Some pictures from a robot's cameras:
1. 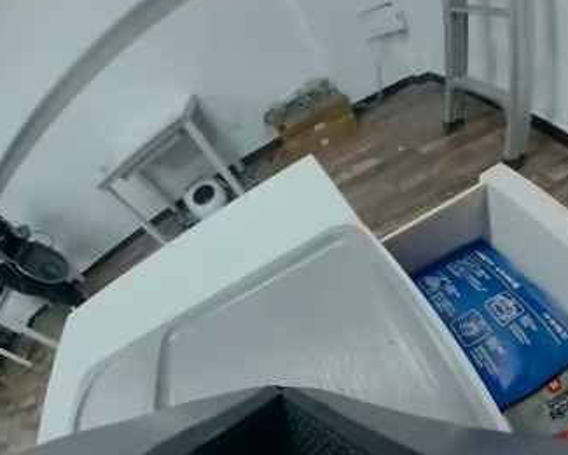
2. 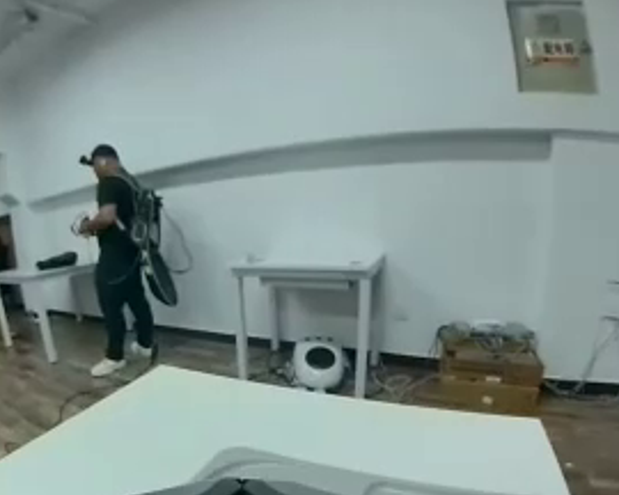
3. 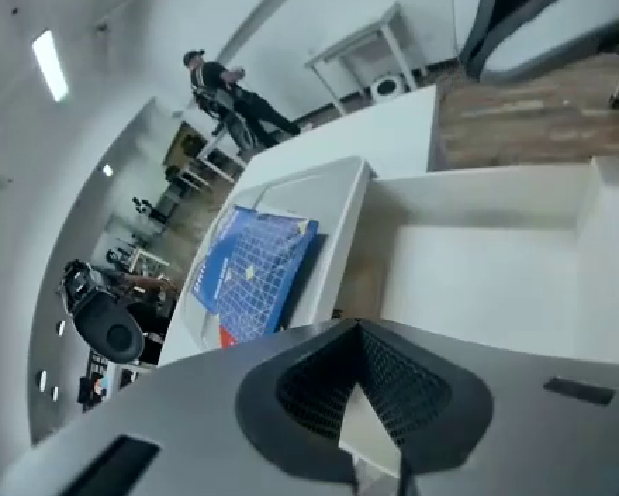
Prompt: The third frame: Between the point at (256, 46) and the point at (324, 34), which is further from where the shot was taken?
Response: The point at (256, 46).

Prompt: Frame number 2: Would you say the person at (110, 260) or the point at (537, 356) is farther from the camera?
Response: The person at (110, 260).

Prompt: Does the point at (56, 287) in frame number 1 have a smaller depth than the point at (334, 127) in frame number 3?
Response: No.

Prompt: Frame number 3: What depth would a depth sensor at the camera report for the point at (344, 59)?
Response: About 5.4 feet.

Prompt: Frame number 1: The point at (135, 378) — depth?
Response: About 0.5 feet.

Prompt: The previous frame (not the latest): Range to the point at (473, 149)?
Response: About 6.6 feet.

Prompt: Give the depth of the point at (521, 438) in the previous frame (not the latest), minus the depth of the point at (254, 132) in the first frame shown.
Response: -5.8 feet.

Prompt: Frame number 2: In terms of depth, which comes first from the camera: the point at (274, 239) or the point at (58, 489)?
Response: The point at (58, 489).

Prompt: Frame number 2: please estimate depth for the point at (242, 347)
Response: About 6.5 feet.

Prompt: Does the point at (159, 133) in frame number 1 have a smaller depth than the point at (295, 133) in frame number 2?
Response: Yes.

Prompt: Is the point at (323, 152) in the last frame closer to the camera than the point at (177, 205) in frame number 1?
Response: Yes.

